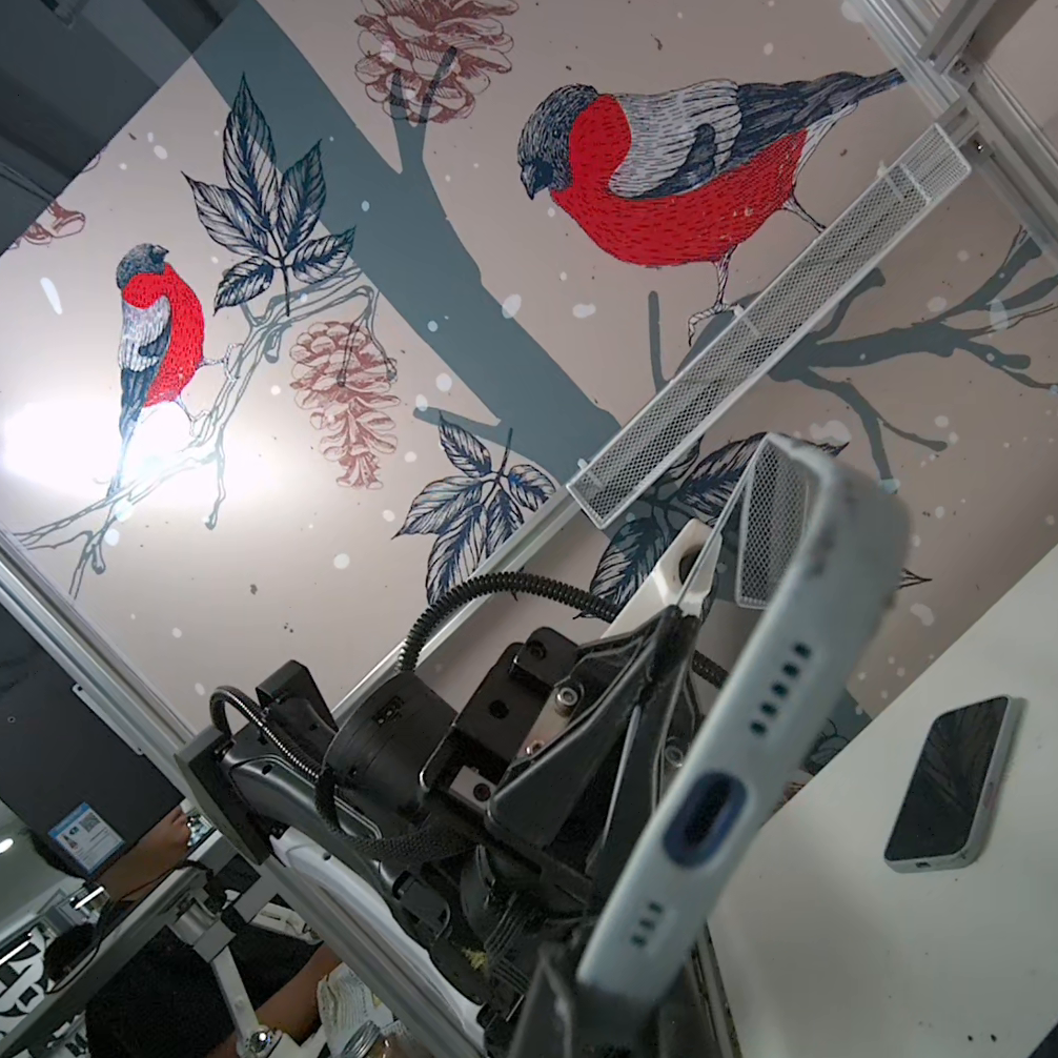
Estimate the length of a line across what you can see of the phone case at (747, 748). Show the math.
Real span: about 6.2 cm
Edges: (655, 1006), (847, 468)
Apparent span = sqrt((847 - 655)^2 + (1006 - 468)^2) = 571 px
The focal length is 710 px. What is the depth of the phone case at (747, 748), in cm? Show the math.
Distance = focal length * real span / apparent span = 710 * 6.2 / 571 = 7.7 cm
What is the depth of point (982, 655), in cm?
64.2
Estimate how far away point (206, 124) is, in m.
0.73
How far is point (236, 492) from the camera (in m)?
0.76
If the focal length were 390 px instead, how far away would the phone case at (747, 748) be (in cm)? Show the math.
Distance = focal length * real span / apparent span = 390 * 6.2 / 571 = 4.2 cm
